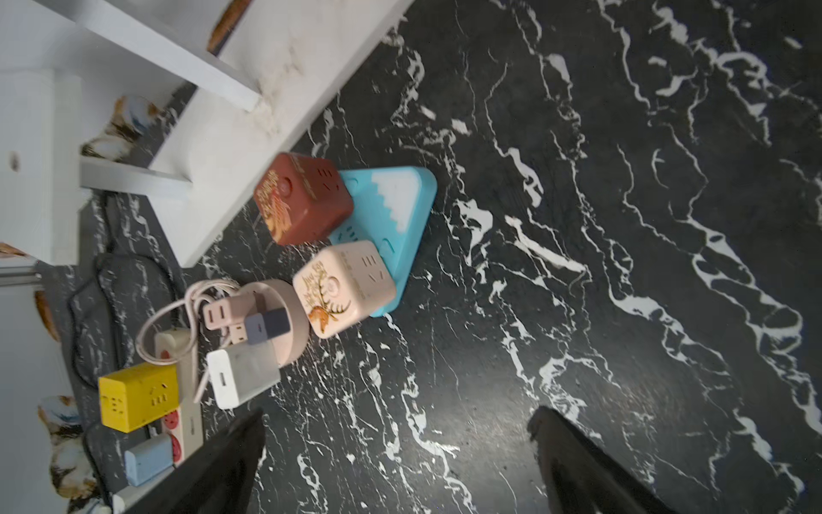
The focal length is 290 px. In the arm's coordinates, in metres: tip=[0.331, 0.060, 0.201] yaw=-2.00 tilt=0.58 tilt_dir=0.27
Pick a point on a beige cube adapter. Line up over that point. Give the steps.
Beige cube adapter: at (343, 284)
Spot straight below the gripper: (479, 312)
Gap right in the image ≈ -0.086 m
Gap up in the image ≈ 0.030 m
Image right, in the arm's axes = (cos(yaw), sin(yaw)) = (cos(-2.00), sin(-2.00)) = (-0.416, -0.909)
Image up, in the arm's axes = (-sin(yaw), cos(yaw)) = (0.909, -0.416)
Move = gap right × image right + gap up × image up = -0.086 × (-0.416, -0.909) + 0.030 × (0.909, -0.416) = (0.063, 0.066) m
Goal = tip + move = (0.331, 0.060) + (0.063, 0.066) = (0.394, 0.126) m
Length of the move = √(0.063² + 0.066²) = 0.091 m
Lined up before moving (within 0.02 m)? 0.091 ≥ 0.02, so no
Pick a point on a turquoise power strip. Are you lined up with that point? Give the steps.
Turquoise power strip: at (392, 193)
Spot straight below the gripper: (479, 312)
Gap right in the image ≈ -0.069 m
Gap up in the image ≈ 0.100 m
Image right, in the arm's axes = (cos(yaw), sin(yaw)) = (cos(-2.00), sin(-2.00)) = (-0.416, -0.909)
Image up, in the arm's axes = (-sin(yaw), cos(yaw)) = (0.909, -0.416)
Move = gap right × image right + gap up × image up = -0.069 × (-0.416, -0.909) + 0.100 × (0.909, -0.416) = (0.120, 0.021) m
Goal = tip + move = (0.331, 0.060) + (0.120, 0.021) = (0.451, 0.081) m
Length of the move = √(0.120² + 0.021²) = 0.122 m
Lined up (within 0.02 m)? 0.122 ≥ 0.02, so no
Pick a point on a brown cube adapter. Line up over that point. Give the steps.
Brown cube adapter: at (304, 200)
Spot straight below the gripper: (479, 312)
Gap right in the image ≈ -0.124 m
Gap up in the image ≈ 0.090 m
Image right, in the arm's axes = (cos(yaw), sin(yaw)) = (cos(-2.00), sin(-2.00)) = (-0.416, -0.909)
Image up, in the arm's axes = (-sin(yaw), cos(yaw)) = (0.909, -0.416)
Move = gap right × image right + gap up × image up = -0.124 × (-0.416, -0.909) + 0.090 × (0.909, -0.416) = (0.133, 0.075) m
Goal = tip + move = (0.331, 0.060) + (0.133, 0.075) = (0.464, 0.135) m
Length of the move = √(0.133² + 0.075²) = 0.153 m
Lined up before moving (within 0.02 m)? 0.153 ≥ 0.02, so no
